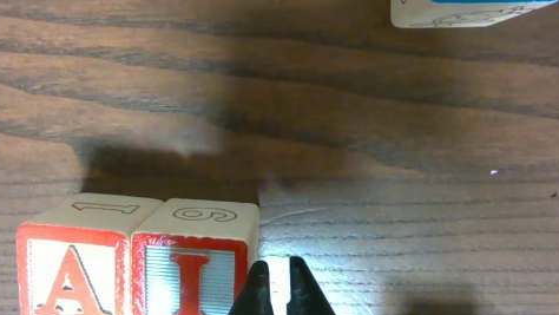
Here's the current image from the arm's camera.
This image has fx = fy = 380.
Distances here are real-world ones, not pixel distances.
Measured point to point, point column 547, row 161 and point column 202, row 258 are 11 cm apart.
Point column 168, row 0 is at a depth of 11 cm.
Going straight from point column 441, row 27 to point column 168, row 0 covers 8 cm.
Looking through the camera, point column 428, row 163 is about 12 cm away.
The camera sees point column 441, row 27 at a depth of 11 cm.
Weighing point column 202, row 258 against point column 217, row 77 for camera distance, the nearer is point column 202, row 258.
